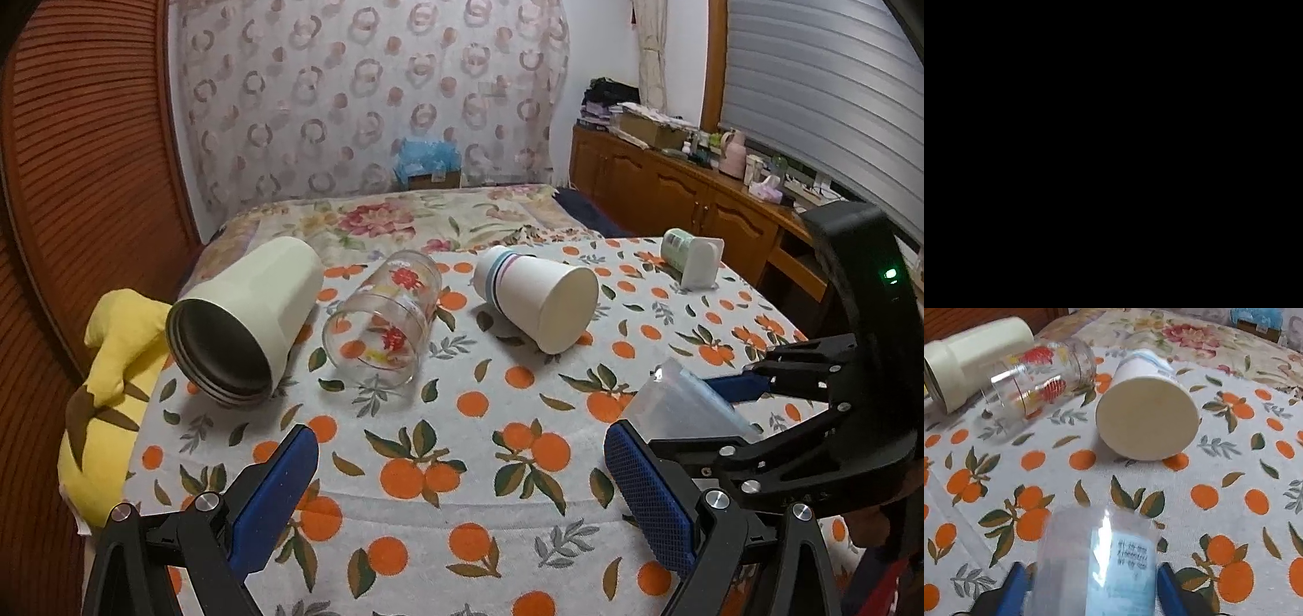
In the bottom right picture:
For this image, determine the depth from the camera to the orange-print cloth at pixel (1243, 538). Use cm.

approximately 15.7 cm

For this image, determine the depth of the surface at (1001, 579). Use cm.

approximately 14.5 cm

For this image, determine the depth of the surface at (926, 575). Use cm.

approximately 14.5 cm

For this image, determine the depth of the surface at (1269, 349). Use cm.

approximately 100.7 cm

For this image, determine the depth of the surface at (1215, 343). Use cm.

approximately 99.4 cm

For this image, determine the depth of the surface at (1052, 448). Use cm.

approximately 22.0 cm

